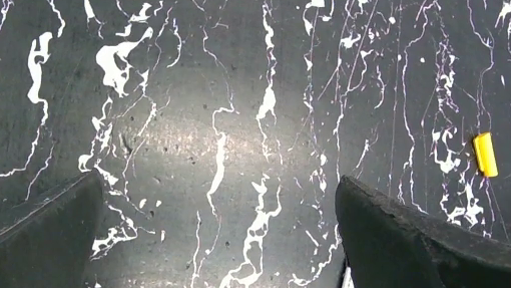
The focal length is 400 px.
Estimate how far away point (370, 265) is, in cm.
11.2
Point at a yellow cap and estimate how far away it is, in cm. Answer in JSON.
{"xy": [486, 154], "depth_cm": 37.5}
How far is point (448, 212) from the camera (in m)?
0.367
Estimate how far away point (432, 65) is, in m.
0.379
